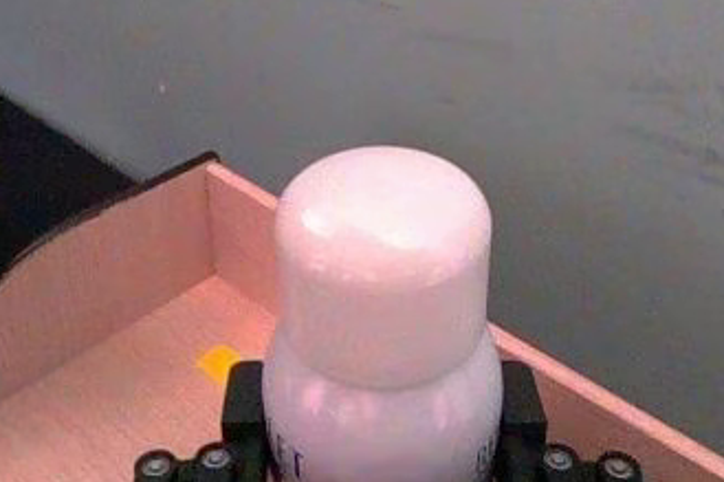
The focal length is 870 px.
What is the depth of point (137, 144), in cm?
57.1
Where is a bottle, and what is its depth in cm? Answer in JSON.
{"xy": [381, 373], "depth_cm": 12.7}
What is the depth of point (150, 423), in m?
0.295
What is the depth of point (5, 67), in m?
0.676
